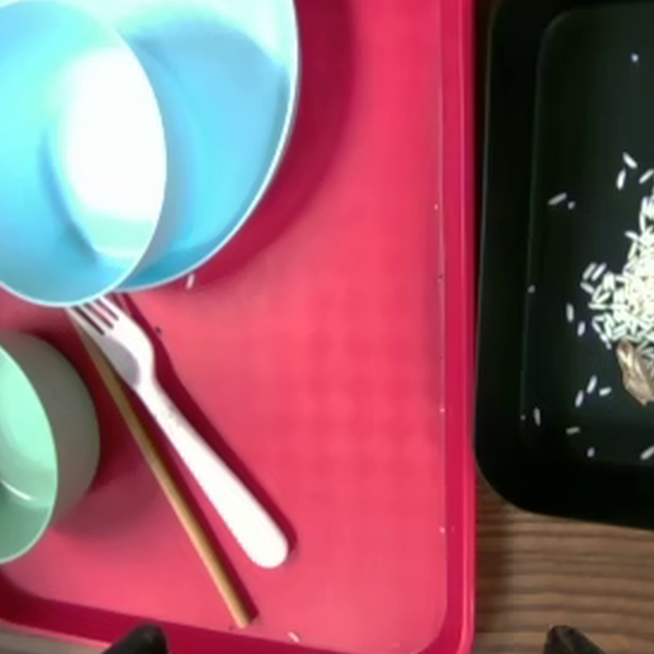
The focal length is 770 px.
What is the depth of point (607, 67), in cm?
27.1
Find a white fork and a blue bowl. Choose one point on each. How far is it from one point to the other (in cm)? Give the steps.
White fork: at (105, 322), depth ≈ 36.7 cm
Blue bowl: at (46, 108), depth ≈ 35.4 cm
Difference in the image plane ≈ 10.1 cm
Depth difference = 36.7 - 35.4 = 1.3 cm
Total distance = √(difference in the image plane² + depth difference²) = √(10.1² + 1.3²) = 10.2 cm
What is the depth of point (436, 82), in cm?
29.5
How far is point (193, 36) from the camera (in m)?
0.322
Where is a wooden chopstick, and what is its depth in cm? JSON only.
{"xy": [184, 510], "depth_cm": 37.3}
